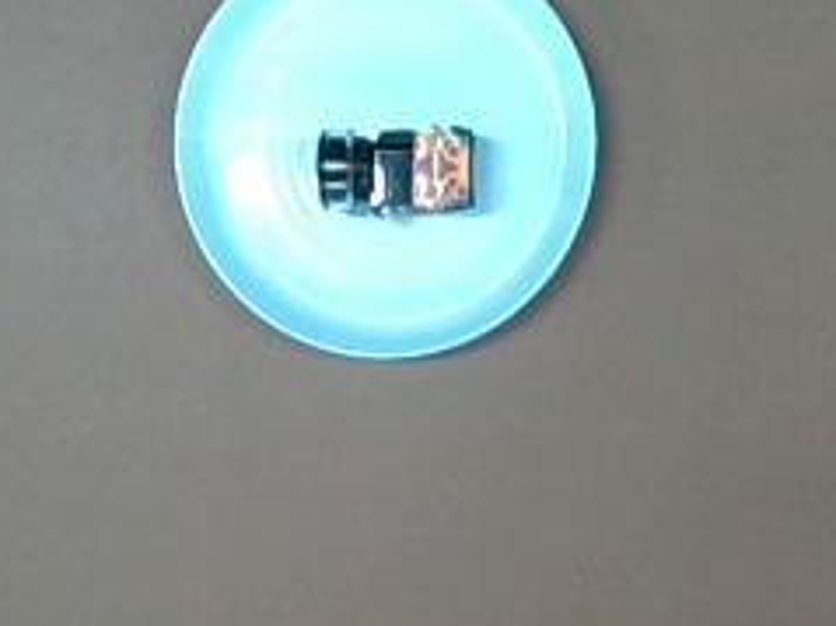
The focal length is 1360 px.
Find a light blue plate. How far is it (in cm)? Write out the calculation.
Location: (379, 26)
Endpoints: (176, 143), (596, 143)
Span in the image = 596 - 176 = 420 px
Physical span ≈ 18.4 cm
Depth = focal length * physical span / span in the image = 1360 * 18.4 / 420 = 59.6 cm
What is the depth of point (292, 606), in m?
0.635
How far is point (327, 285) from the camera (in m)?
0.609
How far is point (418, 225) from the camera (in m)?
0.603
